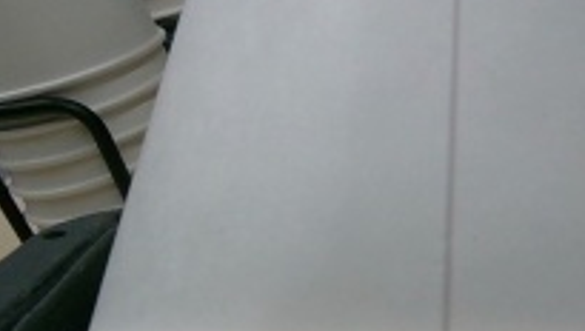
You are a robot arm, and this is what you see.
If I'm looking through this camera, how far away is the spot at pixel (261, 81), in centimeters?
6.7 centimeters

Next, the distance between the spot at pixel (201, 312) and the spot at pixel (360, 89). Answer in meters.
0.027 meters

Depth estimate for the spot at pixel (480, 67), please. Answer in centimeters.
6.0 centimeters

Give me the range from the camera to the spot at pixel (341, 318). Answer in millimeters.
55 millimeters

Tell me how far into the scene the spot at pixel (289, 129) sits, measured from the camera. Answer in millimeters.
63 millimeters

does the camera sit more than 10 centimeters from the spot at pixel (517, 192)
nope

